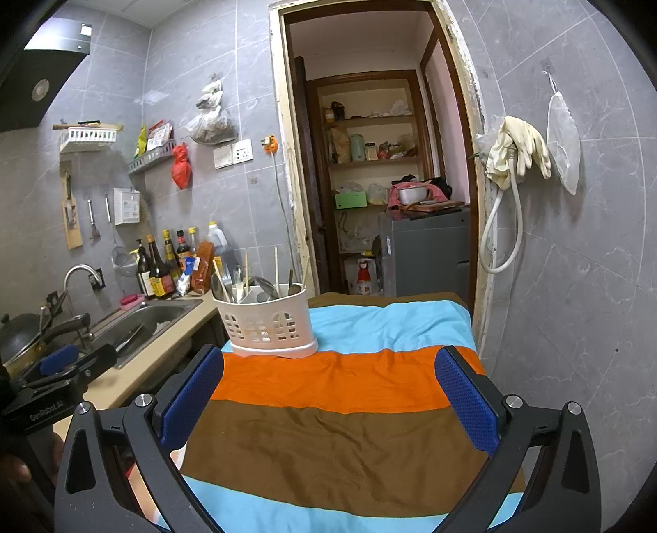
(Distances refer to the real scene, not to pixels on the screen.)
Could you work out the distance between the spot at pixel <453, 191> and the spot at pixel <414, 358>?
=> 5.0 ft.
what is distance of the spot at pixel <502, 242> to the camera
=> 2.6 ft.
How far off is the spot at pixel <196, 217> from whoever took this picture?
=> 3.2 ft.
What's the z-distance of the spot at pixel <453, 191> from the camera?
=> 5.1 ft.
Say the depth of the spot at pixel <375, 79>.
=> 5.4 ft.
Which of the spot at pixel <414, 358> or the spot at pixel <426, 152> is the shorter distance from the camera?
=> The spot at pixel <414, 358>.
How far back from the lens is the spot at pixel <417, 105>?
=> 5.4 ft.
